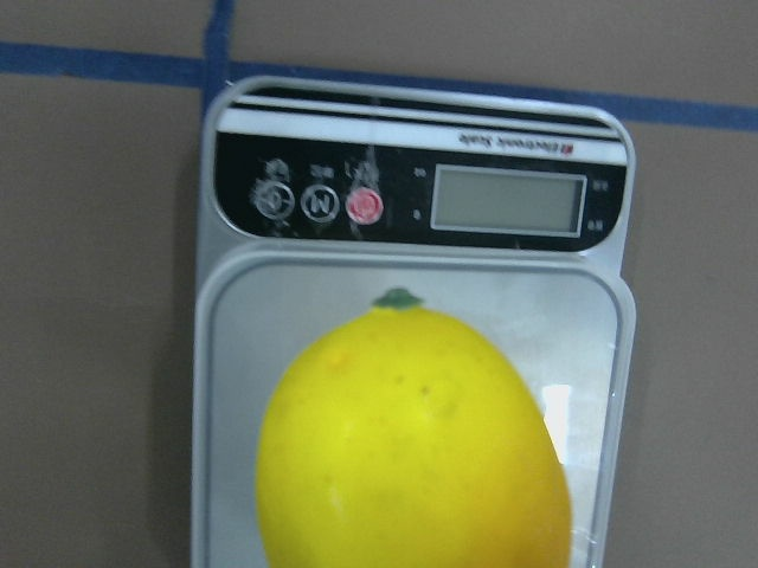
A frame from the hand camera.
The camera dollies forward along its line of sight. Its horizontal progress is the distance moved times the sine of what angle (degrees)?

13°

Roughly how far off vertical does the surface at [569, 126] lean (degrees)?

89°

